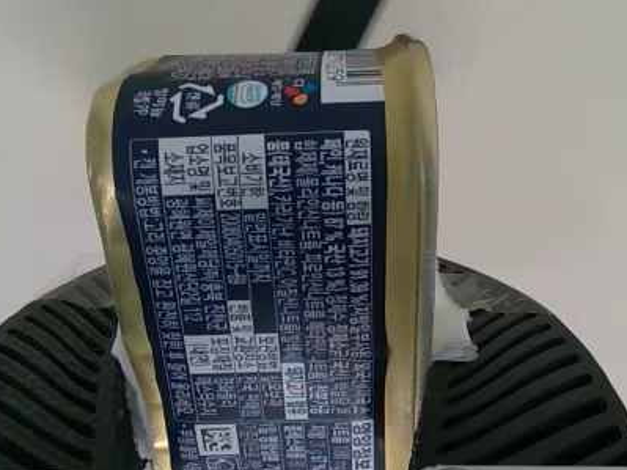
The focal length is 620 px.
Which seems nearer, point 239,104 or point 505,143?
point 239,104

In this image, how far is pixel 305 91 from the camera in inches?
3.23

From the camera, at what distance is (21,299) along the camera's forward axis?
202 mm

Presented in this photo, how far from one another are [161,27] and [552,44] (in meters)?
0.123

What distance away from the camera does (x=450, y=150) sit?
20.6cm

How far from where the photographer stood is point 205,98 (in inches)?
3.25

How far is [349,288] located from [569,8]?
0.518 ft

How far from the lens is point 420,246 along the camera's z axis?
85 mm

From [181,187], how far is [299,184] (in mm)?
16

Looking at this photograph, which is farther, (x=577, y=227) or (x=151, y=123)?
(x=577, y=227)

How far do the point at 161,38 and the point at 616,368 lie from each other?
21.0 centimetres

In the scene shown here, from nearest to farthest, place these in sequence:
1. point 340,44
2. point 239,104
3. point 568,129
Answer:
1. point 239,104
2. point 340,44
3. point 568,129

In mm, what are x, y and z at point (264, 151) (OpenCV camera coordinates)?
(-6, -11, 81)

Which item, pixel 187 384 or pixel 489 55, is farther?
pixel 489 55

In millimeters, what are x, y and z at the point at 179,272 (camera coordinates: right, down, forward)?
(-19, 5, 87)

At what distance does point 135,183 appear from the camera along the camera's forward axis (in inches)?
3.27

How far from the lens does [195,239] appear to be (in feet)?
0.279

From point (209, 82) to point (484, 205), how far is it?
149 mm

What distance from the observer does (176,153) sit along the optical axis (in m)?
0.082

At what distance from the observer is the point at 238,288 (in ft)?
0.287

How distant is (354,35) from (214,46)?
0.042 metres

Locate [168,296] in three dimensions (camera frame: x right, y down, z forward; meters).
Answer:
(-0.021, 0.009, 0.088)

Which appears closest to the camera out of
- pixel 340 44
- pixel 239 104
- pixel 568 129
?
pixel 239 104
